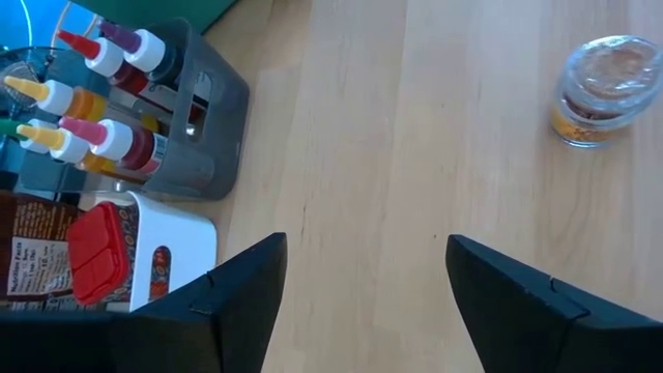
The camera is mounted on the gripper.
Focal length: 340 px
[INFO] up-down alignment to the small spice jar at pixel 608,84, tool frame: 5 cm up
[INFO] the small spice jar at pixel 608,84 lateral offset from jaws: 12 cm right
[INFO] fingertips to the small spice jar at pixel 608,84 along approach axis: 7 cm
